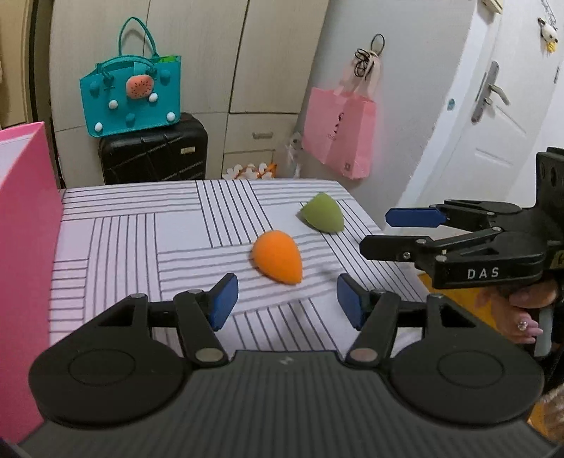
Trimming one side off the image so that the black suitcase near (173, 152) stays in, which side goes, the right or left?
right
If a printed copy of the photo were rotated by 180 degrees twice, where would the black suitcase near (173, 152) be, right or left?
left
